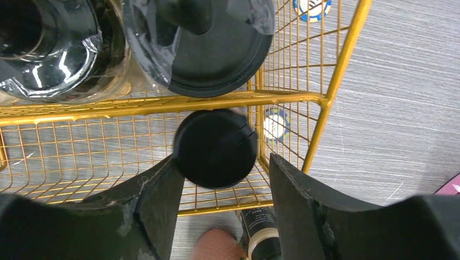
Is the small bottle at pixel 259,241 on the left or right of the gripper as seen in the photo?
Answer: right
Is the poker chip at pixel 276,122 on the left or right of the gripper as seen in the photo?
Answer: right
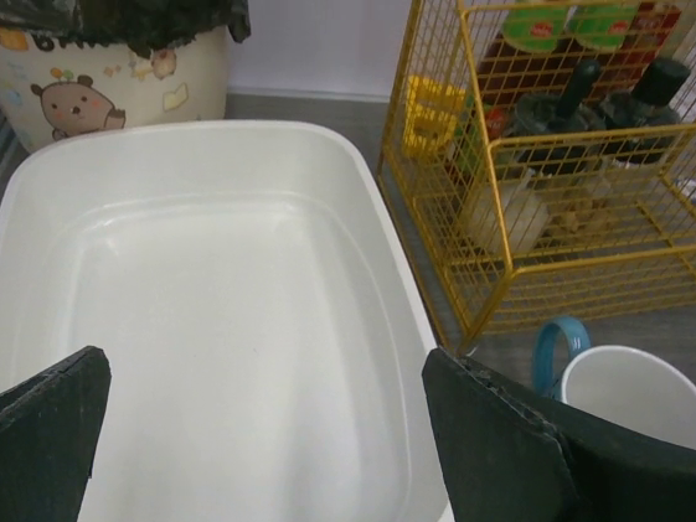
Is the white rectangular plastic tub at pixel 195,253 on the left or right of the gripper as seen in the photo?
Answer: left
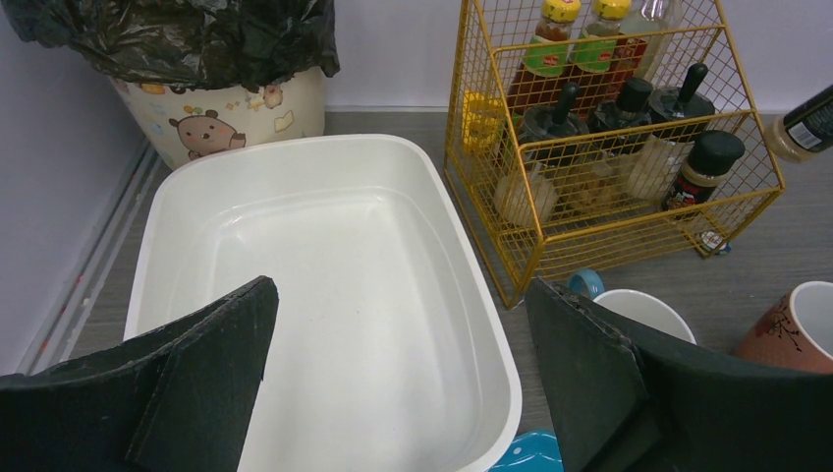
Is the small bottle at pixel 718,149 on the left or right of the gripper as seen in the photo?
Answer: right
